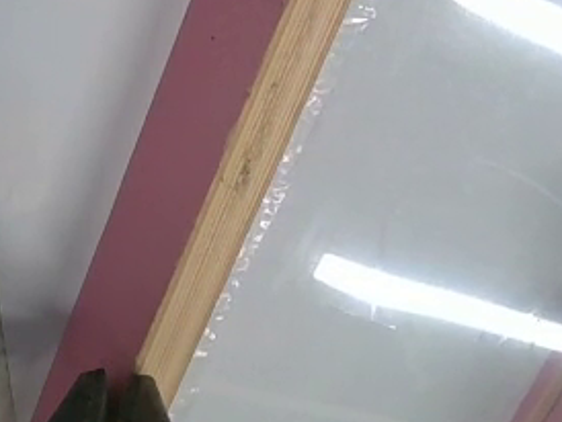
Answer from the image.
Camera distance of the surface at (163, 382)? about 14.5 centimeters
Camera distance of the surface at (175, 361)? about 14.5 centimeters
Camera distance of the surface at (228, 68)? about 13.6 centimeters
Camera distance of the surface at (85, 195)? about 14.3 centimeters
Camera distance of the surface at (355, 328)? about 24.6 centimeters
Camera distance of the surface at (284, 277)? about 20.7 centimeters
